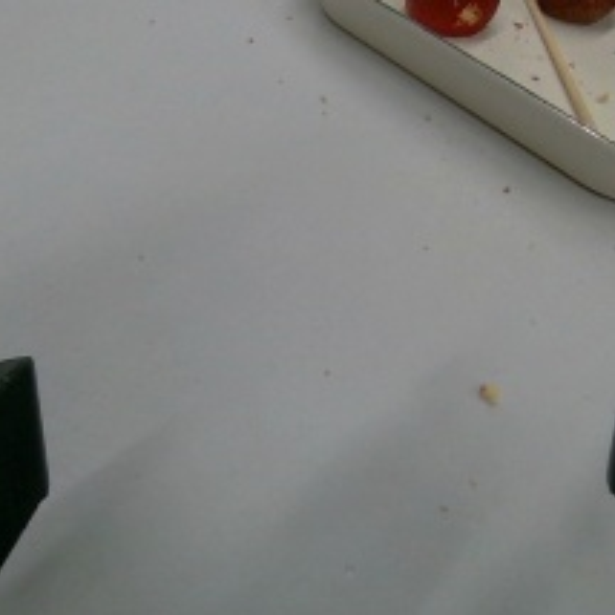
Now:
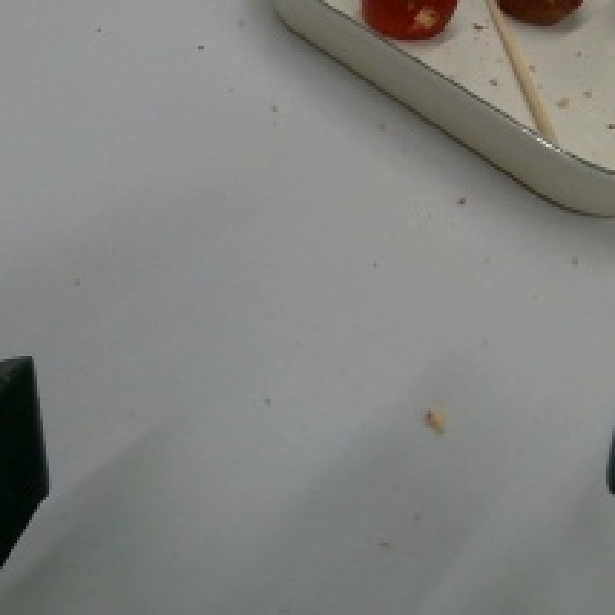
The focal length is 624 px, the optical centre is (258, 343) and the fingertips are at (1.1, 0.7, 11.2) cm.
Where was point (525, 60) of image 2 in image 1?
[565, 57]
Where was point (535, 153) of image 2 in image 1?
[579, 143]
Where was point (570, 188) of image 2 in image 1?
[613, 179]
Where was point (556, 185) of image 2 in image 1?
[599, 176]
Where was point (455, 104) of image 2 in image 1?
[498, 97]
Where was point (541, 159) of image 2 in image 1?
[585, 149]
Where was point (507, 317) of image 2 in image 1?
[552, 300]
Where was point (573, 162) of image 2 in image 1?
out of view
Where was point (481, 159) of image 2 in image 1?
[523, 150]
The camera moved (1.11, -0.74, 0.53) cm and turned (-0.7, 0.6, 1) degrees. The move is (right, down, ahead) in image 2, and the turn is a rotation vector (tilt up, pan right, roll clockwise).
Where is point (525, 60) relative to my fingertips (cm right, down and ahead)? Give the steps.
In image 1: (565, 57)
Lens distortion: small
With the camera's turn undone = (565, 57) rotated by (0.7, -0.6, -1) degrees = (554, 44)
Shift in x = 554 - 525 = 29 px
Pixels from centre = 554 - 258 = 296 px
Depth = (focal length * move right - pixels from centre * move ahead) / shift = (624 * 1.11 - 296 * 0.53) / 29 = (692.64 - 156.88) / 29 = 535.76 / 29 = 18.5 cm
Right of the camera = (x - centre x) * depth / focal length = (525 - 258) * 18.5 / 624 = 7.9 cm
Down from the camera = (y - centre y) * depth / focal length = (60 - 343) * 18.5 / 624 = -8.4 cm
Offset = (right, down, depth) - fingertips = (7.9, -8.4, 18.5) - (1.1, 0.7, 11.2) = (6.8, -9.1, 7.3) cm
Between the fingers? no
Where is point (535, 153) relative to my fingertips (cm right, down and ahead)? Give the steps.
In image 1: (579, 143)
Lens distortion: small
With the camera's turn undone = (579, 143) rotated by (0.7, -0.6, -1) degrees = (568, 130)
Shift in x = 568 - 535 = 33 px
Pixels from centre = 568 - 258 = 310 px
Depth = (focal length * move right - pixels from centre * move ahead) / shift = (624 * 1.11 - 310 * 0.53) / 33 = (692.64 - 164.3) / 33 = 528.34 / 33 = 16.0 cm
Right of the camera = (x - centre x) * depth / focal length = (535 - 258) * 16.0 / 624 = 7.1 cm
Down from the camera = (y - centre y) * depth / focal length = (153 - 343) * 16.0 / 624 = -4.9 cm
Offset = (right, down, depth) - fingertips = (7.1, -4.9, 16.0) - (1.1, 0.7, 11.2) = (6.0, -5.6, 4.8) cm
Between the fingers? no
